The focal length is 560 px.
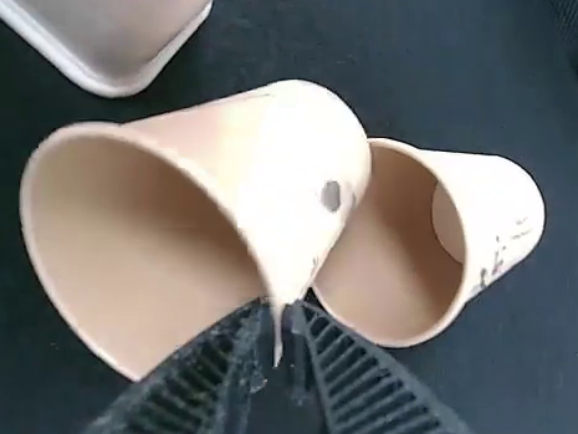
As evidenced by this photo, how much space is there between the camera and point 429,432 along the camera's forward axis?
9.0cm

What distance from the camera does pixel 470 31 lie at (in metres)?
0.335

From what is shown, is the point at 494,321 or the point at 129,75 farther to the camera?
the point at 494,321

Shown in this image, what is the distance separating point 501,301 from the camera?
0.297 metres

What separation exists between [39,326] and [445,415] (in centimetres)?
12.7

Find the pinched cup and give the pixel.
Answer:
[193, 224]

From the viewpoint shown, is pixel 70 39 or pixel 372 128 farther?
pixel 372 128

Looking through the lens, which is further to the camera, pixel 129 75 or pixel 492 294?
pixel 492 294

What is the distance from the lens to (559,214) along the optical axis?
350 millimetres

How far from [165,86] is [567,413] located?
27.4 centimetres

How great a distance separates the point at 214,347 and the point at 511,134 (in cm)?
28.2

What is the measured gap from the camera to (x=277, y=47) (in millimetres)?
248

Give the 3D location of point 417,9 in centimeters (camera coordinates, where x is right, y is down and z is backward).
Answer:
(7.0, -11.3, -31.0)

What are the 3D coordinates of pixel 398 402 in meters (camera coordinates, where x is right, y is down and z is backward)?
(0.019, 0.032, -0.097)

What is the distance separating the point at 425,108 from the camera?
11.68 inches

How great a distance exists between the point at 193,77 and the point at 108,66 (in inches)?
1.74

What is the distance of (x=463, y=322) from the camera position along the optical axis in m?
0.277

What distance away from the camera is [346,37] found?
0.274 meters
